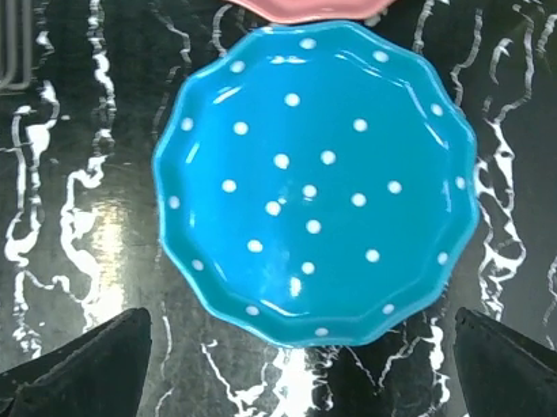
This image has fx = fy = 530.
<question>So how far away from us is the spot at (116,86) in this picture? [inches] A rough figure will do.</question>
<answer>About 14 inches from the camera.</answer>
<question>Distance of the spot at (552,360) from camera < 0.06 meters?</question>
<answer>no</answer>
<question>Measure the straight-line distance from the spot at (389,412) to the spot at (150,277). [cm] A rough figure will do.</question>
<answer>Around 18 centimeters, point to point.</answer>
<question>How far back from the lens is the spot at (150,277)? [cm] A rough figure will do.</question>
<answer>Somewhere near 36 centimeters.</answer>
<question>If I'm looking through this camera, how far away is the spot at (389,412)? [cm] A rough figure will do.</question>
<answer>The spot at (389,412) sits about 35 centimeters away.</answer>
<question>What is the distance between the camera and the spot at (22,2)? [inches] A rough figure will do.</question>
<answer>That's 14 inches.</answer>
